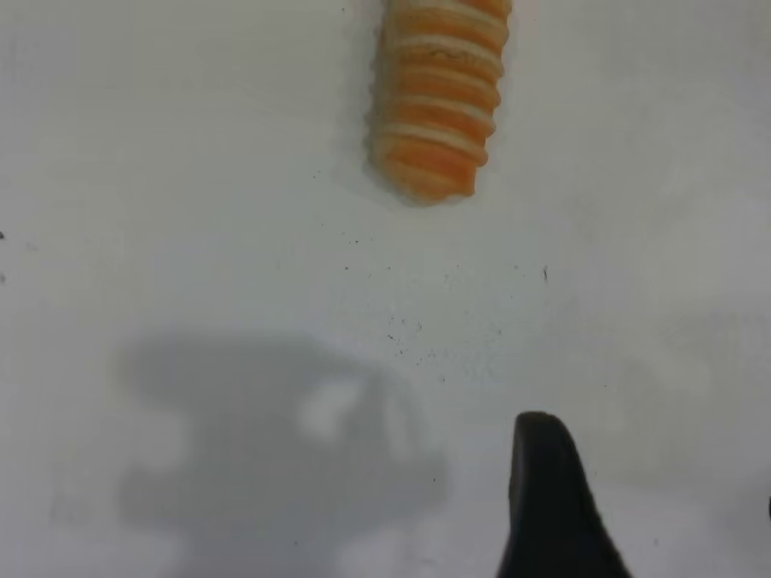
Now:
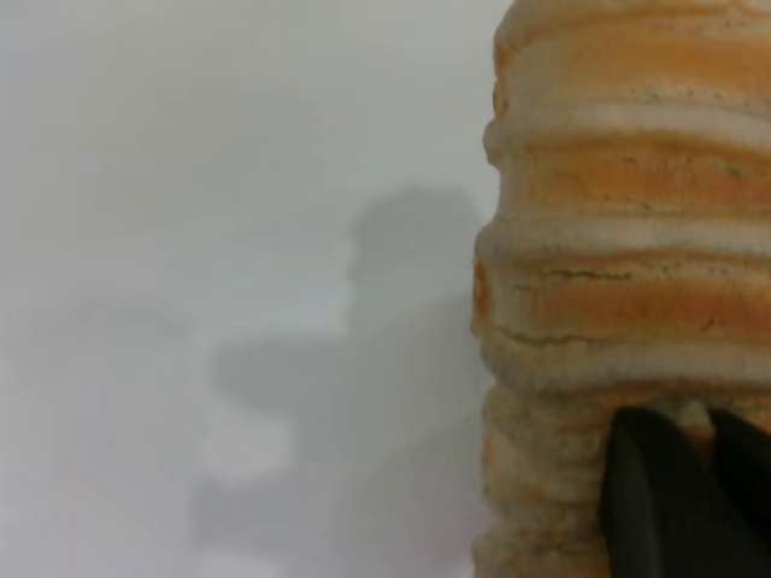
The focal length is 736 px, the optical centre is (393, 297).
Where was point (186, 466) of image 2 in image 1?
out of view
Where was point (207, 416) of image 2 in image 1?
out of view
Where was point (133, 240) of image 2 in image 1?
out of view
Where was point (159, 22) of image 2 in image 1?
out of view
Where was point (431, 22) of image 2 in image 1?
out of view
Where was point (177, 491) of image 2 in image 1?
out of view
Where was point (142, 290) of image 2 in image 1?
out of view
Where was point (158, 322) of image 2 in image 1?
out of view
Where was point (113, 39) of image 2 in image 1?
out of view
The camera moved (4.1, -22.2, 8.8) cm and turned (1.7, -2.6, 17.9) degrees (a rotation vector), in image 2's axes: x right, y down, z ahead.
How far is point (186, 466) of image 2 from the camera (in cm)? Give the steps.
In image 1: out of view, so can't triangulate
Depth by eye ≈ 31.1 cm
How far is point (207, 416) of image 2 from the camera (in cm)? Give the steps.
In image 1: out of view, so can't triangulate
Depth by eye ≈ 31.5 cm
